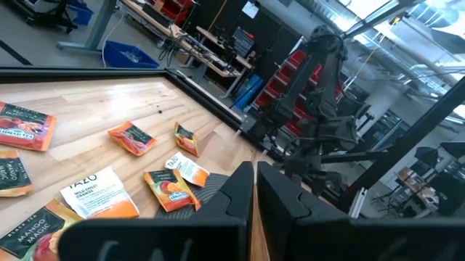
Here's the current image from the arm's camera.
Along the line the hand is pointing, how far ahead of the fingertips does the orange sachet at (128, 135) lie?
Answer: 0.280 meters
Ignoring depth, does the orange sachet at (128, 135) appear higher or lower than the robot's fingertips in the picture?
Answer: higher
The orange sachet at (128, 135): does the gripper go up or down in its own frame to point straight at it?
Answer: down
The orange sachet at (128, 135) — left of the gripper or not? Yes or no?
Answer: yes
